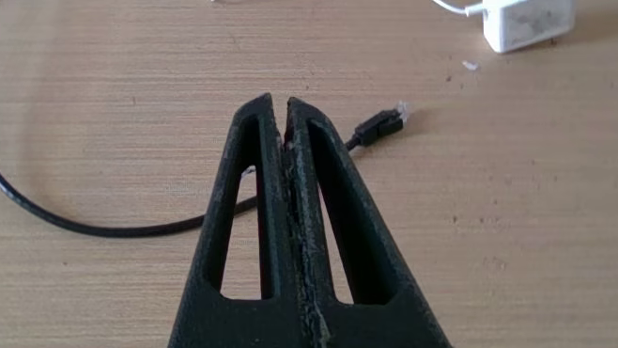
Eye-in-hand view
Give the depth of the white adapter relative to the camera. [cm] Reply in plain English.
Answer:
43.0 centimeters from the camera.
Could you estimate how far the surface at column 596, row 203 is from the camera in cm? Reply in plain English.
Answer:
That's 37.9 centimeters.
